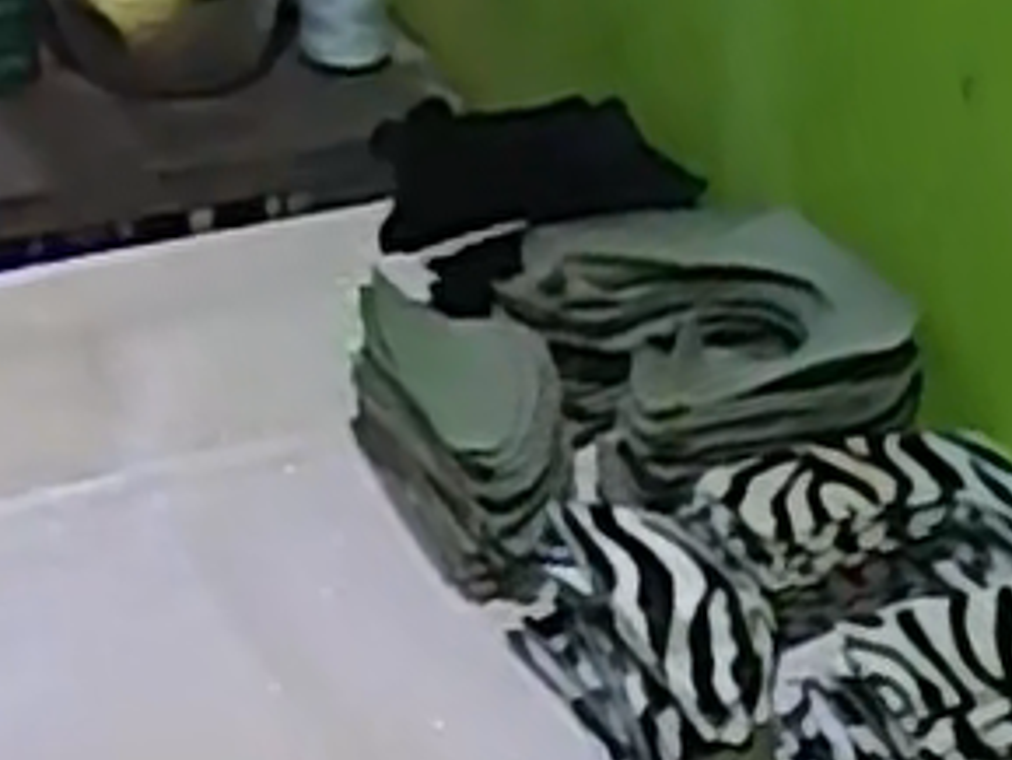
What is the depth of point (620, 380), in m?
0.85
